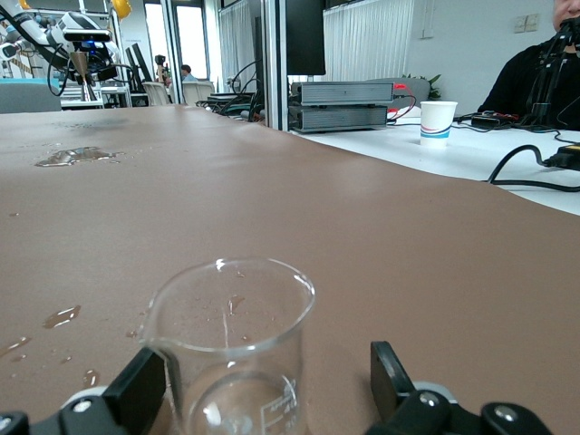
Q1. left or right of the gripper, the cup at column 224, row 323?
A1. Left, I think.

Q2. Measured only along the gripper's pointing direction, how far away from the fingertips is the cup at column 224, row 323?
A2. Roughly 2.4 cm.

